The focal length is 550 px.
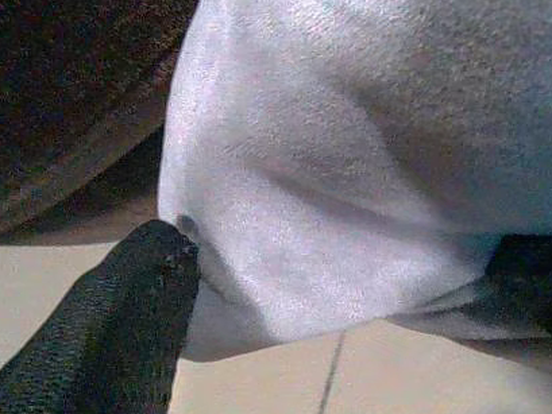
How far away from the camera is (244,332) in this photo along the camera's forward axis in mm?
108

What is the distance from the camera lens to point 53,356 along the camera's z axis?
2.62 inches

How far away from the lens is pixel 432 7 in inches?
2.17

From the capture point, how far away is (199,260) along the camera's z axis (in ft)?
0.339

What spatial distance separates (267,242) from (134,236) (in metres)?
0.023

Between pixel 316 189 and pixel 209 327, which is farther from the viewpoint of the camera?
pixel 209 327

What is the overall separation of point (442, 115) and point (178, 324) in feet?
0.192

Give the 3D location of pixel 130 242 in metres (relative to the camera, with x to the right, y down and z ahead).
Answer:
(-0.024, 0.006, 0.094)

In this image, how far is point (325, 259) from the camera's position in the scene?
0.092 meters

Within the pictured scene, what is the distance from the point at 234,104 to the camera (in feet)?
0.258

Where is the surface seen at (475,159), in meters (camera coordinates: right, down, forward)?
(0.024, -0.006, 0.063)

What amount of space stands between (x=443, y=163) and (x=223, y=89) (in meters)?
0.035

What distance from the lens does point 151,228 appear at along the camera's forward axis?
0.328 feet

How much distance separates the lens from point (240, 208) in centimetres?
9.1

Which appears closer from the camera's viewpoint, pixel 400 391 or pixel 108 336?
pixel 108 336

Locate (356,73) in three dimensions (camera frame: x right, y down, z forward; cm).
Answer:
(0.9, -1.5, 6.1)

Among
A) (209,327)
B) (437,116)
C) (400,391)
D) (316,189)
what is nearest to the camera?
(437,116)

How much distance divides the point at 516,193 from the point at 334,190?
25 mm

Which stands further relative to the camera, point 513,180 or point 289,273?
point 289,273

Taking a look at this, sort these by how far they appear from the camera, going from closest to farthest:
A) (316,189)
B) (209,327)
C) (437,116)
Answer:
(437,116), (316,189), (209,327)

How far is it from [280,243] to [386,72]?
4.1 cm

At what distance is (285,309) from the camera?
0.102 m

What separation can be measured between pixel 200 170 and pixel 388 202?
0.033m
